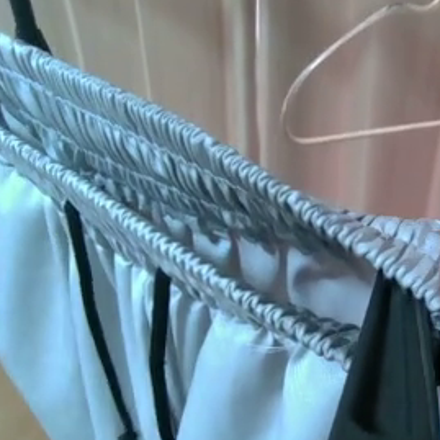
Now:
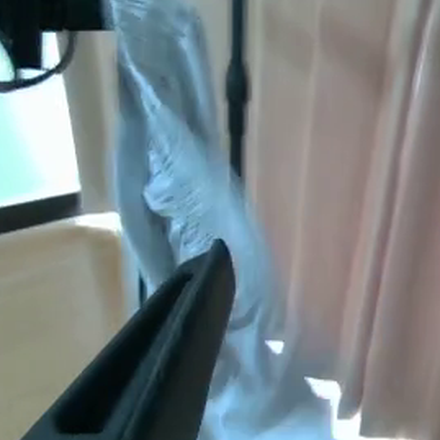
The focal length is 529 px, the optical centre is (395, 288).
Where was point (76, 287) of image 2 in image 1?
out of view
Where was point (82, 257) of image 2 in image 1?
out of view
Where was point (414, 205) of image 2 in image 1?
[280, 168]
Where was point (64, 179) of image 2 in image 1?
out of view
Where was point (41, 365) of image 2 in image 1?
out of view
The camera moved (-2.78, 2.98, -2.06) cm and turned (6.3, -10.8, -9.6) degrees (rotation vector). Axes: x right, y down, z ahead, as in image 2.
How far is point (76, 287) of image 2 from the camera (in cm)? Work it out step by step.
Match in image 1: out of view, so can't triangulate
Depth ≈ 157.1 cm
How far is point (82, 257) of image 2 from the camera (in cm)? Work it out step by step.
Match in image 1: out of view, so can't triangulate
Depth ≈ 169.7 cm
